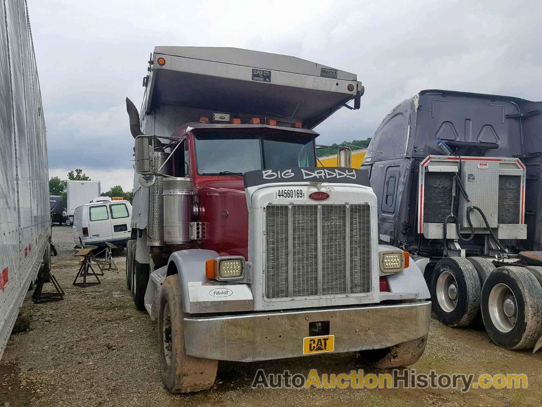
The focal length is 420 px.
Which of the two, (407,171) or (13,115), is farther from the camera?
(407,171)

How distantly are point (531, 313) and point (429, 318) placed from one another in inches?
63.4

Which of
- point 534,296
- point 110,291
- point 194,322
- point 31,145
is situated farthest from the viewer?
point 110,291

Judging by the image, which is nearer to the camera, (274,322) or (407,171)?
(274,322)

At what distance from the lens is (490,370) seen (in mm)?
4422

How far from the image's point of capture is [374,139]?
356 inches

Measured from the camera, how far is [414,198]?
737 cm

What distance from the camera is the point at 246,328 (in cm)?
341

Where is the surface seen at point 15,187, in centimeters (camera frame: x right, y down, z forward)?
(-213, -14, 352)

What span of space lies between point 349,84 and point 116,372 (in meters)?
4.62

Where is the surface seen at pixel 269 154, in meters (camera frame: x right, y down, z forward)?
(-0.01, -0.56, 4.86)

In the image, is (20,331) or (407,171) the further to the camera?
(407,171)

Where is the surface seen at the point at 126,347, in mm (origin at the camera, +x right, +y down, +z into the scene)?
(-1780, 1771, 5195)

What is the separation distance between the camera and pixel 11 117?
3.49m

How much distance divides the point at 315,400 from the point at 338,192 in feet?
6.11

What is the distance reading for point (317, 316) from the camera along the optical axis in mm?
3537

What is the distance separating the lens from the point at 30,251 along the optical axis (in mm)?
4926

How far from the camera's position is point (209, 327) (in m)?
3.37

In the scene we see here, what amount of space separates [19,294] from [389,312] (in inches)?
132

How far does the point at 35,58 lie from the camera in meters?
7.01

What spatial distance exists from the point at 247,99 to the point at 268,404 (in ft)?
13.2

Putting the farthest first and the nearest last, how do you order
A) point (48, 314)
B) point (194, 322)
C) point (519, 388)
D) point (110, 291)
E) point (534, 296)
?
point (110, 291) → point (48, 314) → point (534, 296) → point (519, 388) → point (194, 322)

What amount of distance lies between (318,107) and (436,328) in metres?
3.63
